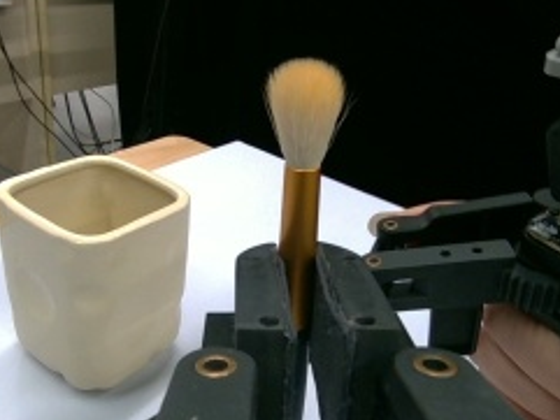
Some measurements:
A ruler laid along the cream square ceramic cup would read about 13.4 cm.
To fit around the cream square ceramic cup, the fingers should spread 9.4 cm.
